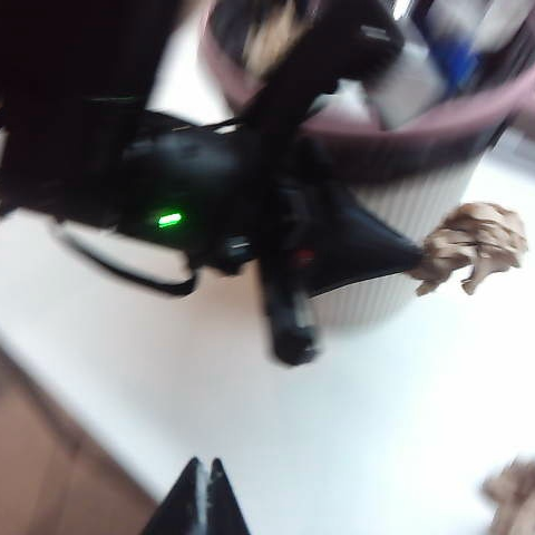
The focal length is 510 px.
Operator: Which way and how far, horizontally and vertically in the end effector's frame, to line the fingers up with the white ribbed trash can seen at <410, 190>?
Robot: right: 11.3 centimetres, down: 5.5 centimetres
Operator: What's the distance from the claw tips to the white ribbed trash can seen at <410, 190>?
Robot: about 29.1 centimetres
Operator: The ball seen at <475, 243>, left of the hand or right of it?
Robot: right
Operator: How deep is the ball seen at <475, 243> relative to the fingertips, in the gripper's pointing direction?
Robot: about 17.6 centimetres
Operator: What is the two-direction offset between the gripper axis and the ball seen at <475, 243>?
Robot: right: 12.5 centimetres, down: 4.9 centimetres
